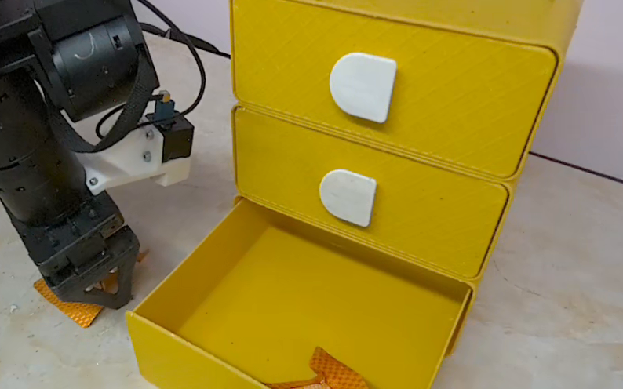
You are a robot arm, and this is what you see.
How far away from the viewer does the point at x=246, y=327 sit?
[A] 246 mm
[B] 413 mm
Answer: [B]
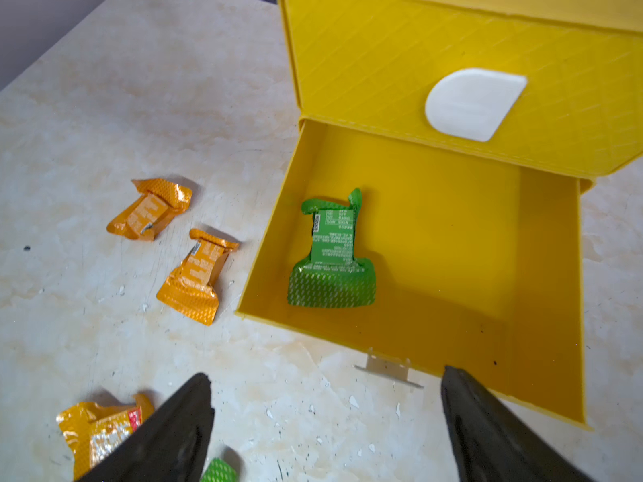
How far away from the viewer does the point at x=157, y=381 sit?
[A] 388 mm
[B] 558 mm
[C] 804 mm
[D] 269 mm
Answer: [D]
